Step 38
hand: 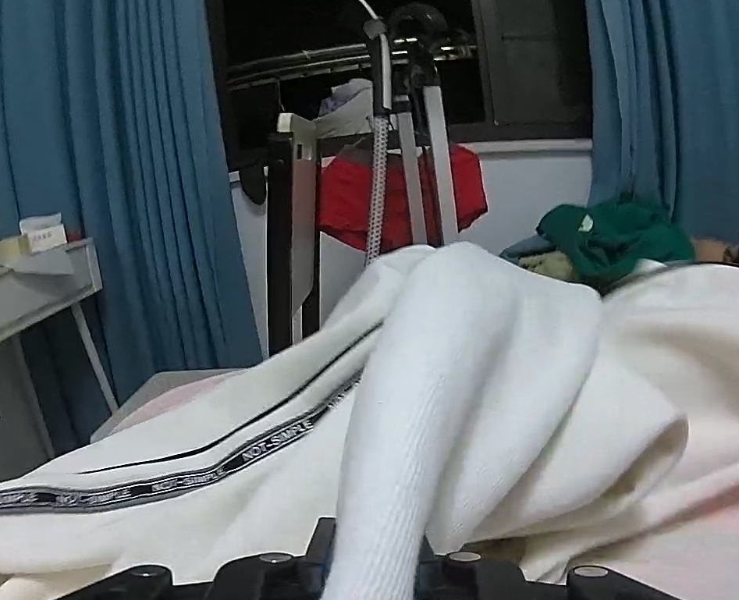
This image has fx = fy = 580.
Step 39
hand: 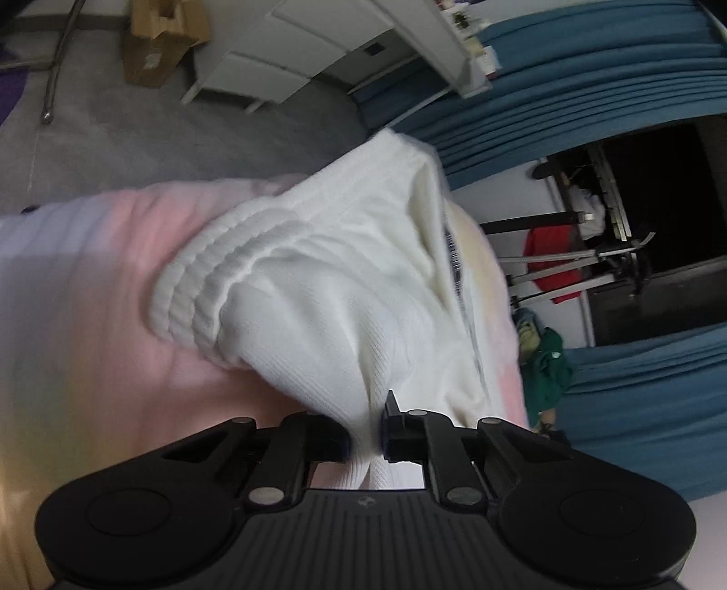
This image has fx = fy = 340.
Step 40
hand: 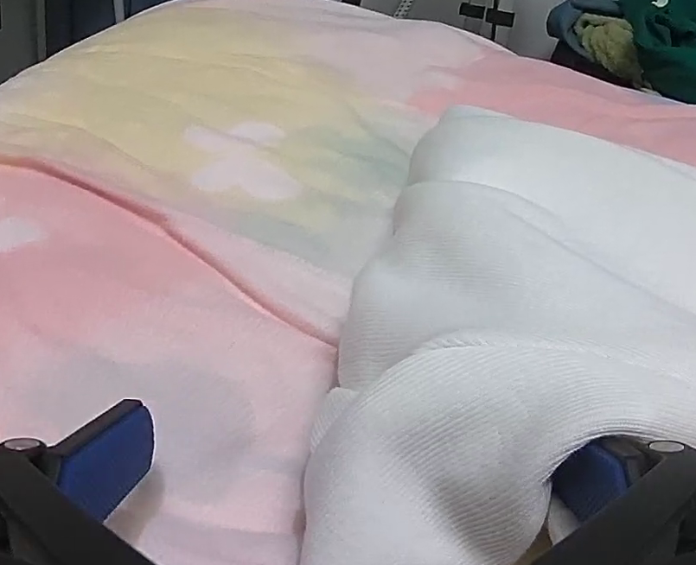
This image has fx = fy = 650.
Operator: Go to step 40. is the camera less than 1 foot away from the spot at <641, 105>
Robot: no
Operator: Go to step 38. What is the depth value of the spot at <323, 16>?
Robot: 6.4 feet or so.
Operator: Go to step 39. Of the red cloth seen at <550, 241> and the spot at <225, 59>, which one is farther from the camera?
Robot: The more distant is the red cloth seen at <550, 241>.
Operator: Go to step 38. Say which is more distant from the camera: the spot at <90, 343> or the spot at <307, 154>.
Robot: The spot at <90, 343> is further.
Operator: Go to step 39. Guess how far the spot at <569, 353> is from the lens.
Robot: Maybe 5.7 feet.
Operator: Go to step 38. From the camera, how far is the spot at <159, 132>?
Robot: Around 5.7 feet.
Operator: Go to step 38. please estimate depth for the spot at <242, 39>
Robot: Looks like 6.6 feet.
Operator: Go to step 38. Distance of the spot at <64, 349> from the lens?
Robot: The spot at <64, 349> sits about 6.2 feet away.
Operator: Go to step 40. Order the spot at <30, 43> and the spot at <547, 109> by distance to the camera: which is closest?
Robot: Should be the spot at <547, 109>.
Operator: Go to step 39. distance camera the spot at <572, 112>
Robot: Looks like 4.5 feet.
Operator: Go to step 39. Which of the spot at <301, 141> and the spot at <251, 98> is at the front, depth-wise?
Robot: The spot at <251, 98> is the nearer one.
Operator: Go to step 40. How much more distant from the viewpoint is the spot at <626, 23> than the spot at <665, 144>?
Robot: 2.8 feet.
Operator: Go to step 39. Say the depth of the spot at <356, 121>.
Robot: The spot at <356, 121> sits about 6.1 feet away.
